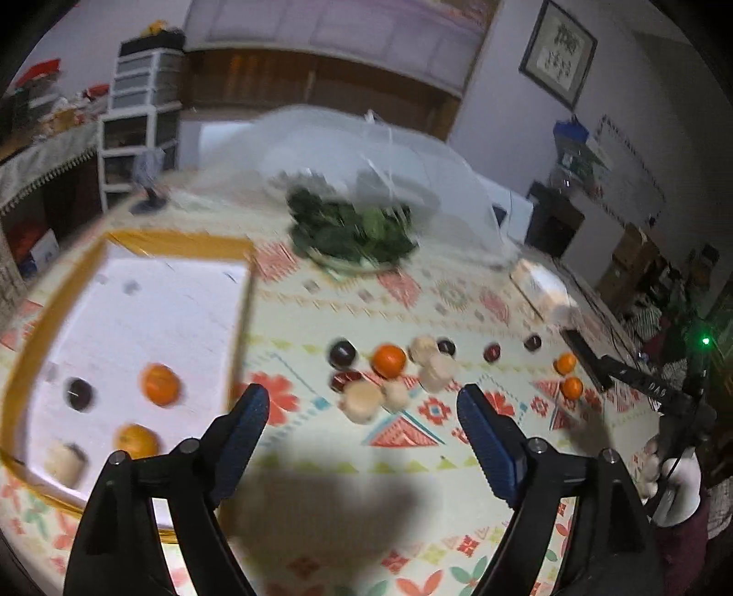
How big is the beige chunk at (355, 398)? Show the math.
Real size ≈ 3.3 cm
Endpoints: (343, 391), (377, 411)
Size in pixels = sqrt((377 - 343)^2 + (411 - 391)^2) = 39 px
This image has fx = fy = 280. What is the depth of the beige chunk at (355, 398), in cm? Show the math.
Distance from the camera = focal length * real size / size in pixels = 280 * 3.3 / 39 = 23.7 cm
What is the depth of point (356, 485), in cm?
19.2
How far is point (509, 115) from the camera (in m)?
1.17
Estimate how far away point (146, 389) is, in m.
0.16
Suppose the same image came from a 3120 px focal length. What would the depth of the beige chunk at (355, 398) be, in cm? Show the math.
Distance from the camera = focal length * real size / size in pixels = 3120 * 3.3 / 39 = 264.0 cm
